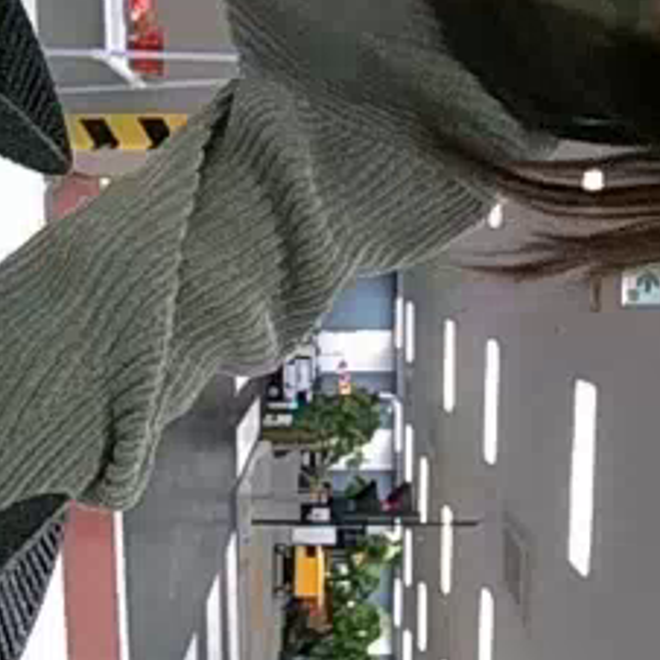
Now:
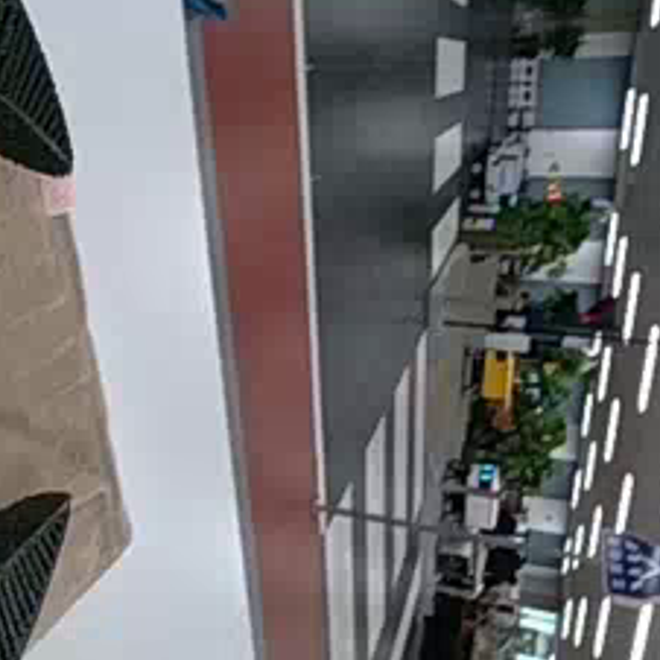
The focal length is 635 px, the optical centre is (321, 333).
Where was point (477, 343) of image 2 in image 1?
[285, 539]
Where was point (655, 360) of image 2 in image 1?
[451, 541]
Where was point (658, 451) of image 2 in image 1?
[466, 633]
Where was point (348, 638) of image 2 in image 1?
out of view
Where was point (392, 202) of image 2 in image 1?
[197, 405]
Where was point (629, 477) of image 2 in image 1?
out of view
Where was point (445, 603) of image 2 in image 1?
out of view
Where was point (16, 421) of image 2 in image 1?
out of view
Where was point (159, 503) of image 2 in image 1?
out of view
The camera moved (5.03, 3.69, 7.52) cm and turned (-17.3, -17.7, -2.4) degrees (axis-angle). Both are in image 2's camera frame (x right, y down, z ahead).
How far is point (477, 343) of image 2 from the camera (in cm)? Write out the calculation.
In image 1: (285, 539)
Lens distortion: small
Without the rotation = (285, 539) rotated by (17.3, 17.7, 2.4) degrees = (478, 344)
Parallax in x = 478 - 477 = 1 px, too small to triangulate
Depth: about 1000.1 cm
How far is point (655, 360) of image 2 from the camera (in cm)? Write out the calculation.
In image 1: (451, 541)
Lens distortion: small
Without the rotation = (451, 541) rotated by (17.3, 17.7, 2.4) degrees = (658, 363)
Parallax in x = 658 - 655 = 3 px, too small to triangulate
Depth: about 806.9 cm
